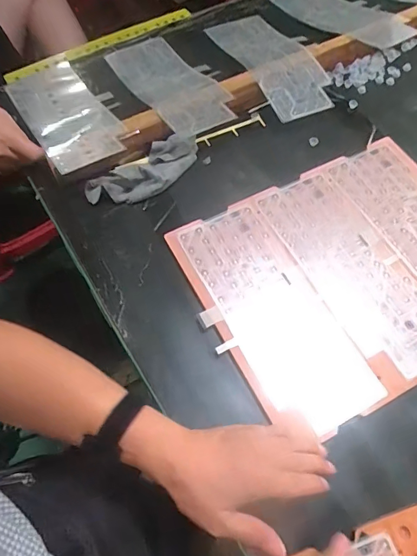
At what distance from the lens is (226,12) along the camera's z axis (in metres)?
0.841

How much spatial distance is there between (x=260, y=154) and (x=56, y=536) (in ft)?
1.770

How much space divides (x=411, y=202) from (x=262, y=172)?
0.216m

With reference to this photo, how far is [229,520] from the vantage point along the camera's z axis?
0.346 meters

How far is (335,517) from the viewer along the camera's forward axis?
0.426 metres

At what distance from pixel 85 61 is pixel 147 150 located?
256 millimetres

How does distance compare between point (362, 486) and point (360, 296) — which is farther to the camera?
point (360, 296)

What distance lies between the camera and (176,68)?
76.2cm

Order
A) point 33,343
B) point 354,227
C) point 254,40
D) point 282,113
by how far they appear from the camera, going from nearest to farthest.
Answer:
point 33,343
point 354,227
point 282,113
point 254,40

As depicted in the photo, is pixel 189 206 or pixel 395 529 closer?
pixel 395 529

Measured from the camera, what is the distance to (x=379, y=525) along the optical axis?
1.351 ft

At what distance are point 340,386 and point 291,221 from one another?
229mm

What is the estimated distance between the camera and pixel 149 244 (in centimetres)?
58.4

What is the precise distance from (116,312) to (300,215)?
0.930 feet

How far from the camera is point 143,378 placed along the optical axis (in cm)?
48.1

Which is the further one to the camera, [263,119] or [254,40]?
[254,40]

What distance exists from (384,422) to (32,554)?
14.08 inches

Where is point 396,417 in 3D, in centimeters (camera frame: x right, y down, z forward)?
(20.4, 15.1, 45.7)

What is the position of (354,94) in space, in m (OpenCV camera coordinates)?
(0.244, -0.306, 0.700)

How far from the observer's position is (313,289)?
52.6 cm

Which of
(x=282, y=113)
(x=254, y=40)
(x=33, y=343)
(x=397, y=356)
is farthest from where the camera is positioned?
(x=254, y=40)

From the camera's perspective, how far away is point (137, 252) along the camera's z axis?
582mm

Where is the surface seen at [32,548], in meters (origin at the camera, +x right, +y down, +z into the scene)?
(-0.143, 0.220, 0.342)
